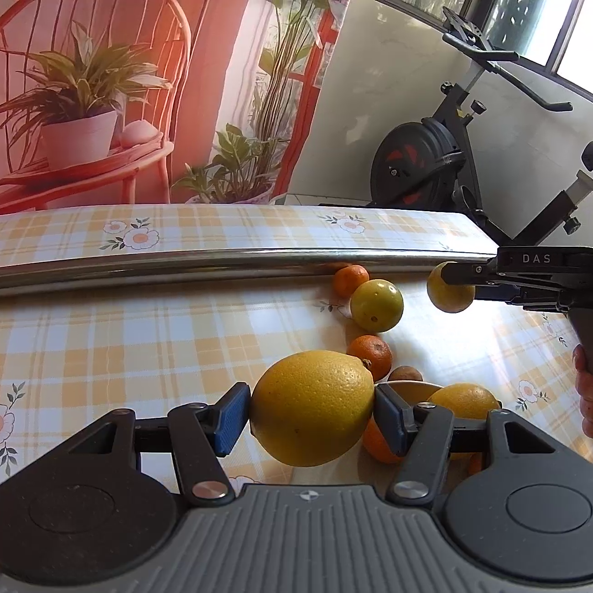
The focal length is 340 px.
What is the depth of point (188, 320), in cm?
26.3
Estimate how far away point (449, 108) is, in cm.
99.9
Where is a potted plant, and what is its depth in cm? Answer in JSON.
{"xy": [74, 103], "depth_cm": 35.2}
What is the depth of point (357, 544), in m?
0.046
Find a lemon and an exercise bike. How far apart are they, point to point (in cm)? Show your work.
Lemon: at (312, 402), depth: about 12.4 cm
Exercise bike: at (424, 167), depth: about 113.4 cm
Offset in the image plane: about 69.9 cm
Depth offset = 113.4 - 12.4 = 101.0 cm
Total distance = sqrt(offset in the image plane^2 + depth offset^2) = sqrt(69.9^2 + 101.0^2) = 122.8 cm
